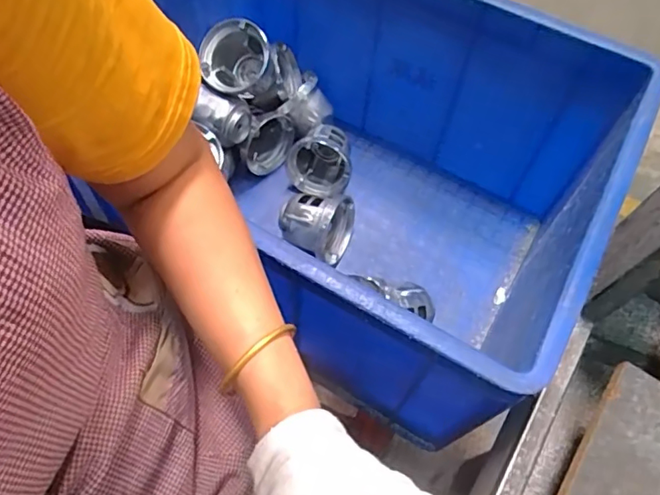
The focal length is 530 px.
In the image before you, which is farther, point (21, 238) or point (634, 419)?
point (634, 419)

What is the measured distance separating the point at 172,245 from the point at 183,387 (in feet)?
0.396

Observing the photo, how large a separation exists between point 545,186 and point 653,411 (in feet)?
1.367

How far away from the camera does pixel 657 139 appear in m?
1.396

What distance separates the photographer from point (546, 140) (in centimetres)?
69.6

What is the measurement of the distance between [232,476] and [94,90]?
0.296 metres

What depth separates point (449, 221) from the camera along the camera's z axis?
2.551 ft

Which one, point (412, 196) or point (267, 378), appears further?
point (412, 196)

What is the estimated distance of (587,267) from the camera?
16.41 inches

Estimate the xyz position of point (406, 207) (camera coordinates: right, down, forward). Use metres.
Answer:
(0.113, -0.059, 0.782)

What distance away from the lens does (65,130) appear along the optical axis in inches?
9.71

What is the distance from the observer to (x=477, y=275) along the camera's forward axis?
0.730m

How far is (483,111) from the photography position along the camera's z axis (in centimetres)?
71.9

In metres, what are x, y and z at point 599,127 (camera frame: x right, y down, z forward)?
(0.321, -0.143, 0.632)

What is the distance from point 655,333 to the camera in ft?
1.746

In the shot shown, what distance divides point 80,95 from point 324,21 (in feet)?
1.689

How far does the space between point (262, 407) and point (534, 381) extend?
0.637ft

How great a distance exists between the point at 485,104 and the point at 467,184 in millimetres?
134

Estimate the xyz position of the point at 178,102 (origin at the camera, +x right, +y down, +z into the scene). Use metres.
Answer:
(-0.087, -0.083, 0.303)

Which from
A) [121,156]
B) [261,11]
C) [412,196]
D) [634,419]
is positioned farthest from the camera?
[412,196]

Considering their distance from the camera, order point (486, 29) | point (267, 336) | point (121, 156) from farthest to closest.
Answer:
point (486, 29) → point (267, 336) → point (121, 156)

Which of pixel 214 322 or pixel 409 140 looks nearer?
pixel 214 322

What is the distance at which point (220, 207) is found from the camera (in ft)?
1.156
